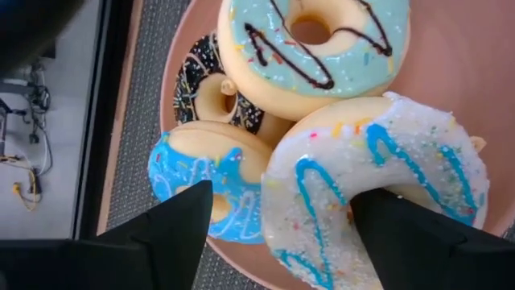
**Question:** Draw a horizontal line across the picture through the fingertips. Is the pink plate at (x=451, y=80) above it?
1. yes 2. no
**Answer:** 1

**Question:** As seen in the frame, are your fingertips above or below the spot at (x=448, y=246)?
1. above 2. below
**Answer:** 1

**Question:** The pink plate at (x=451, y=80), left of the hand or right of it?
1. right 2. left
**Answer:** 1

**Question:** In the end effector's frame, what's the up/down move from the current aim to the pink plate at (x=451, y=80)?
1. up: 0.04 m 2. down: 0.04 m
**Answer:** 1

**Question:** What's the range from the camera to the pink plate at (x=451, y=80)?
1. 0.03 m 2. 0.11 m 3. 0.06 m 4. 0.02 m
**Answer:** 2

